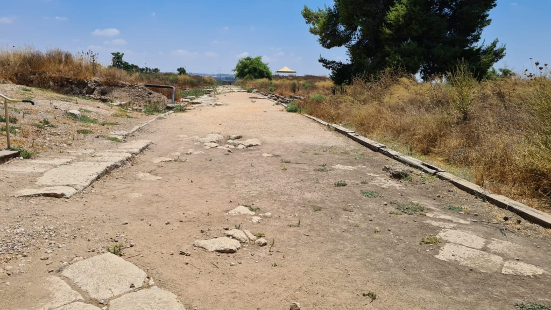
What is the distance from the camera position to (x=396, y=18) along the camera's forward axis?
15.1 metres

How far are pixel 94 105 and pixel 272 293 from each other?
11486 millimetres

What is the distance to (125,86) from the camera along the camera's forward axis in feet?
53.8

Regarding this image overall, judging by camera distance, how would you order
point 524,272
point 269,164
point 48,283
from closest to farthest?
1. point 48,283
2. point 524,272
3. point 269,164

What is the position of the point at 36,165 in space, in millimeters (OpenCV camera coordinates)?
(-3532, 155, 5379)

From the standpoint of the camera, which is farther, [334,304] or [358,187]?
[358,187]

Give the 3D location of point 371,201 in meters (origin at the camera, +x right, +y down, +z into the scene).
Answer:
(1.27, 0.62, 4.82)

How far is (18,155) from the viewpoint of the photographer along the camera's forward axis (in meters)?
5.69

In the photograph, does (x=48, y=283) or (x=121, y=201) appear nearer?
(x=48, y=283)

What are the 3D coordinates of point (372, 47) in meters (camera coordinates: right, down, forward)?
(4.81, -5.32, 18.00)

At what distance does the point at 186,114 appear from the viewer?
45.8 ft

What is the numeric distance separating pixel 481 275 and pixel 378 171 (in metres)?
3.34

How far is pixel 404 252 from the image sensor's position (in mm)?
3408

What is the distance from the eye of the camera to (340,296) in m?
2.68

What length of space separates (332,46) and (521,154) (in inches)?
618

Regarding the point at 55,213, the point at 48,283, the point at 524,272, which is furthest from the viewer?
the point at 55,213

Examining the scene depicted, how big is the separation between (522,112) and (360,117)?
4.00 meters

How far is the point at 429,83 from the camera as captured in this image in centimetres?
1074

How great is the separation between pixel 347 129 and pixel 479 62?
10235 mm

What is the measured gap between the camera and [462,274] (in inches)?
120

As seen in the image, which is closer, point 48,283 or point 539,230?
point 48,283

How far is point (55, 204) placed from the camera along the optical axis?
400 centimetres

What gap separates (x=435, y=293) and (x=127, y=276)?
2.32 meters
